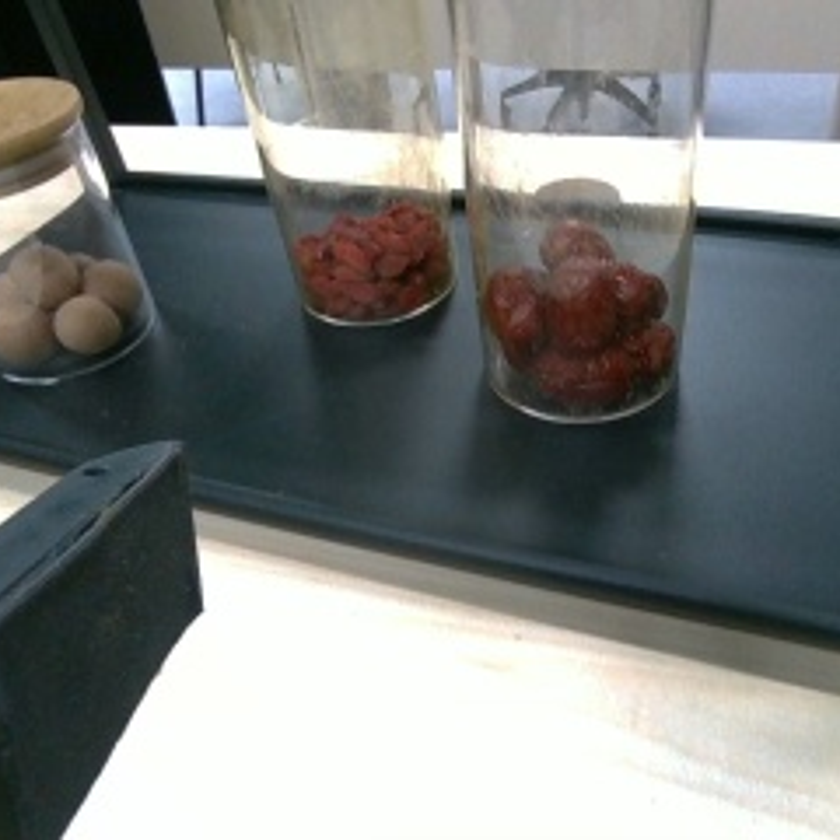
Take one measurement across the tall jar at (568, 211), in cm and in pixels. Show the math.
True size ≈ 6.1 cm
Opposite edges: (470, 211), (694, 211)
Size in the image = 694 - 470 = 224 px
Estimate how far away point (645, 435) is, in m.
0.232
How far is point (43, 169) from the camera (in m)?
0.240
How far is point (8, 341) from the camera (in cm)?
26.6
